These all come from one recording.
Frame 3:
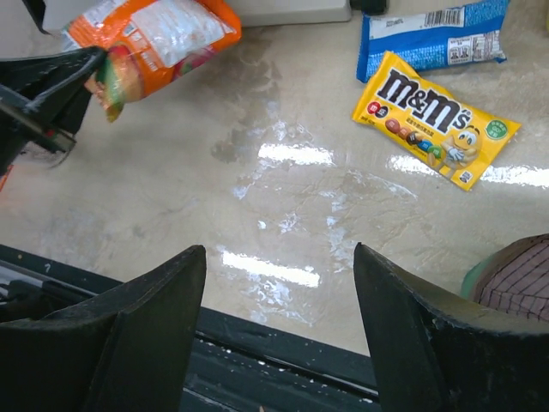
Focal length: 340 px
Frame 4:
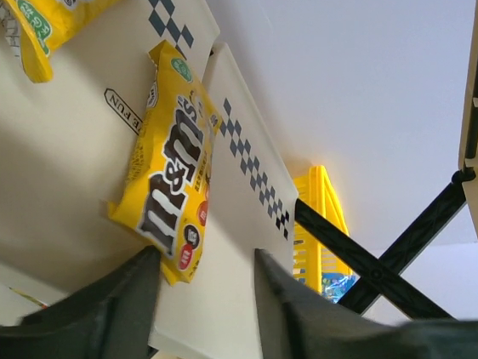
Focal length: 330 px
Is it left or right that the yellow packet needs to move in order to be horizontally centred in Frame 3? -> left
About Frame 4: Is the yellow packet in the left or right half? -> left
